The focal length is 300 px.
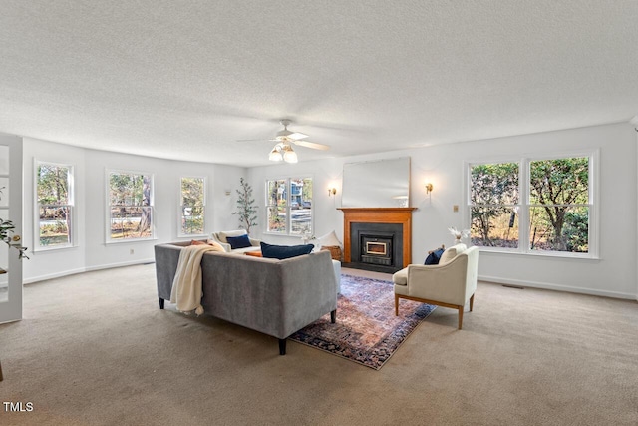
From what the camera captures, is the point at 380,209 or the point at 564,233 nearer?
the point at 564,233

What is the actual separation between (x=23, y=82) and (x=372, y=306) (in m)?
4.45

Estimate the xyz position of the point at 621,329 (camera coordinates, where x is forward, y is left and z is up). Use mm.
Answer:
(3191, -3268, -1260)

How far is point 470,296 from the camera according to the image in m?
3.56

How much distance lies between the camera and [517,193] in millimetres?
5059

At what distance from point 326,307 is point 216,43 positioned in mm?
2656

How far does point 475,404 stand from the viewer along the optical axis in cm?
203

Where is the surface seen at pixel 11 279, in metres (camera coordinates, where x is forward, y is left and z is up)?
(3.38, 3.52, -0.76)

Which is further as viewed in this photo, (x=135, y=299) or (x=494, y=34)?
(x=135, y=299)

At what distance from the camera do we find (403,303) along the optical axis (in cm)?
405

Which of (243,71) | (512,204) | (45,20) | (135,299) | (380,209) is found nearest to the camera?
(45,20)

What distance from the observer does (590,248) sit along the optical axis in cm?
450

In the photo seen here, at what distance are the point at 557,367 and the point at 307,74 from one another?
3.30 m

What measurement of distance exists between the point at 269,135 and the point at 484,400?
4.29 m

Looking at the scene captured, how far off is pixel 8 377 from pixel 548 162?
7.00m

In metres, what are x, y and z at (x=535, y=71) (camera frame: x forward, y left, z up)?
(2.61, -1.91, 1.25)

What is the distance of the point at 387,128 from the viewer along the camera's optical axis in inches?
175

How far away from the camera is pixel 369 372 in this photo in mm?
2396

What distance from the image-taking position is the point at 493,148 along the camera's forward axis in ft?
16.9

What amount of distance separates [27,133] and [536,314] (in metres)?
7.83

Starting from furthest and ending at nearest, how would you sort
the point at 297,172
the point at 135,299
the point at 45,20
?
the point at 297,172, the point at 135,299, the point at 45,20

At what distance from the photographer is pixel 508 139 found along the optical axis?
5039mm

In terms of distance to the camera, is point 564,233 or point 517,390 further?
point 564,233
